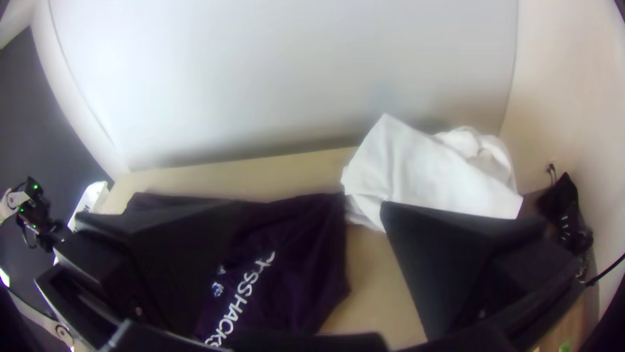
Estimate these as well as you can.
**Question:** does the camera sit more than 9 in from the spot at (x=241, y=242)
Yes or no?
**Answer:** Yes.

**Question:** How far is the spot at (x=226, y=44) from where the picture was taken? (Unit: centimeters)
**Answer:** The depth is 52.6 cm.

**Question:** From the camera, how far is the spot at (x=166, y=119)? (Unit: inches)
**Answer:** 28.8 in or so.

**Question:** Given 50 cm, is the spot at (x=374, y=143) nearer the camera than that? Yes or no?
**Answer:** Yes.

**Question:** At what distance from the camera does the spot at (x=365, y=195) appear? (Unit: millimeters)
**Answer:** Approximately 319 mm.

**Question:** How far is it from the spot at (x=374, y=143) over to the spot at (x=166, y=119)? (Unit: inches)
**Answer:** Just about 30.6 in.

